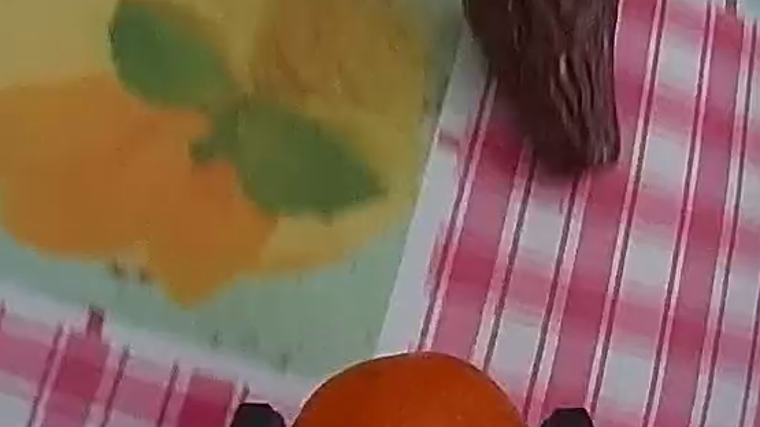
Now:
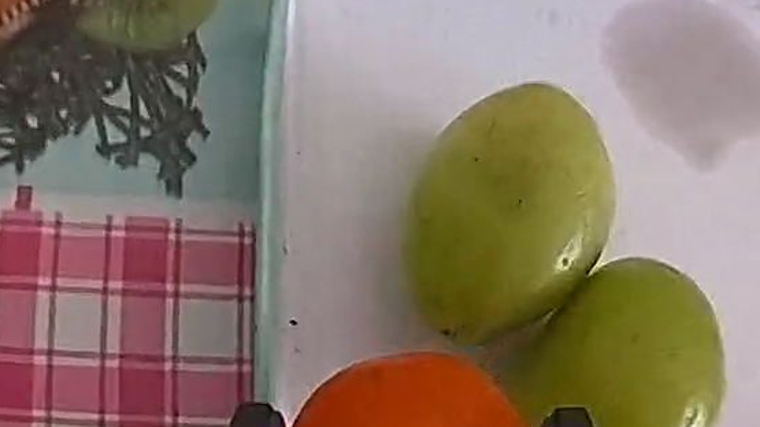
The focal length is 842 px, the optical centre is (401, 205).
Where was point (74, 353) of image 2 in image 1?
out of view
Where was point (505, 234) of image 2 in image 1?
out of view
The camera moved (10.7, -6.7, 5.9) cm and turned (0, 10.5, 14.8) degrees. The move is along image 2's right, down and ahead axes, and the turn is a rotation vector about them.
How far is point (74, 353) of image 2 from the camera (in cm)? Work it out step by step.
In image 1: out of view, so can't triangulate
Depth by eye: about 15.0 cm
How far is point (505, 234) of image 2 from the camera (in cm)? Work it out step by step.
In image 1: out of view, so can't triangulate
Depth by eye: about 14.3 cm
